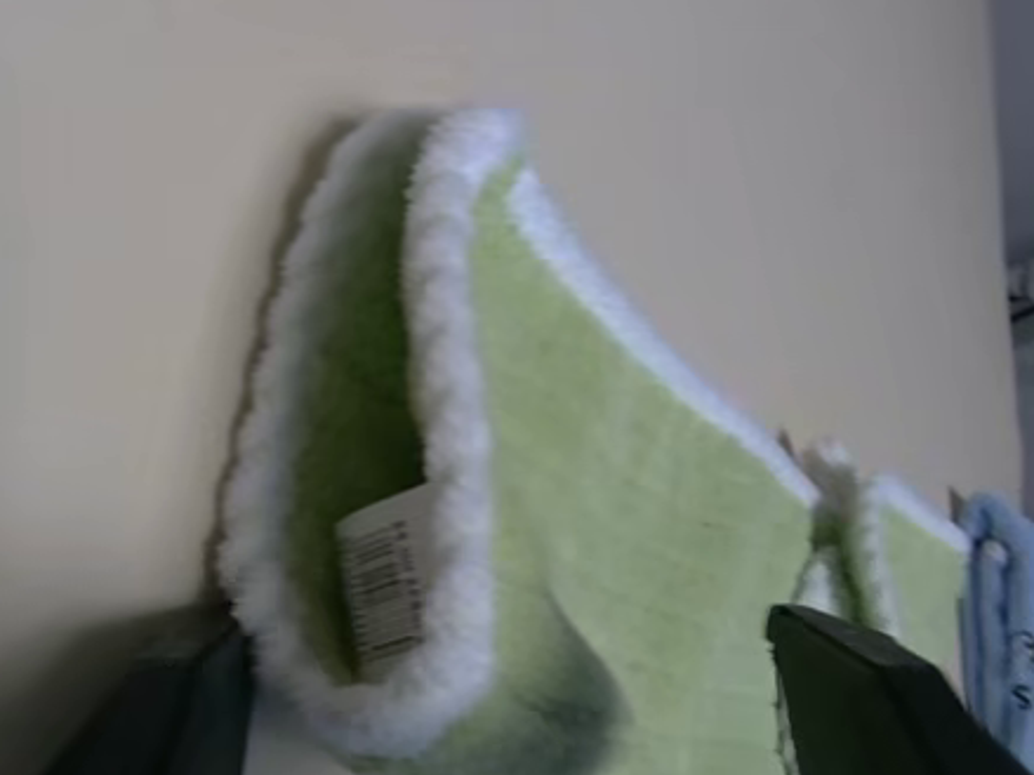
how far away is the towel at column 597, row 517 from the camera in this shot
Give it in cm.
18.0 centimetres
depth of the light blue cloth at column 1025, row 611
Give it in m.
0.509 metres
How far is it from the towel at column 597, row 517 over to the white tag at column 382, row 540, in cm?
6.9 centimetres
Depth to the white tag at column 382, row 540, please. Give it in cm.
12.4 centimetres
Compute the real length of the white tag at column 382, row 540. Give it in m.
0.023 metres
